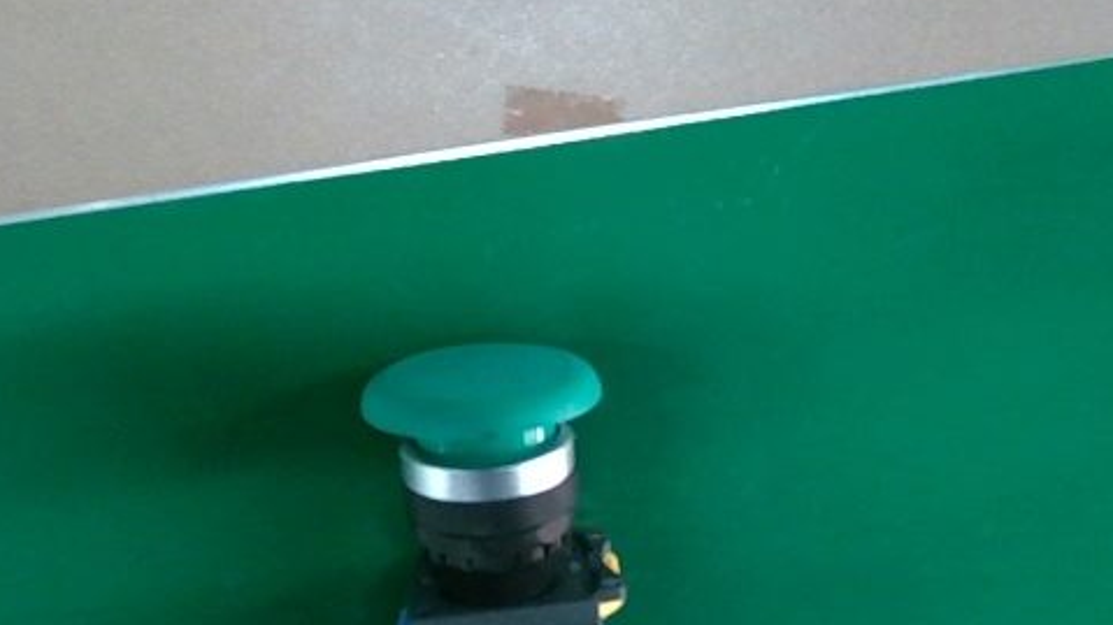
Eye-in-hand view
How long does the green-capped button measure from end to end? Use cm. about 3.9 centimetres
